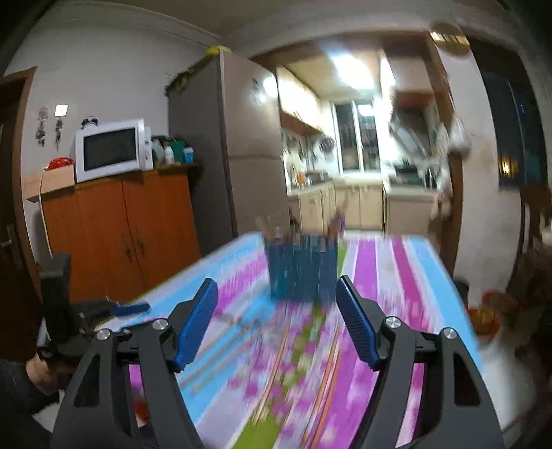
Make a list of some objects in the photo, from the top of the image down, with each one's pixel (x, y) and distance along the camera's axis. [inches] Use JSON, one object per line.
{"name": "gray refrigerator", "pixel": [228, 112], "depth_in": 38.4}
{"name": "white plastic bag", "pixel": [442, 145], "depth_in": 42.9}
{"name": "white bottle", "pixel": [169, 155], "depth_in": 37.0}
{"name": "orange wooden cabinet", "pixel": [125, 235], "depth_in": 30.8}
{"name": "blue basket", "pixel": [302, 267], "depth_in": 15.3}

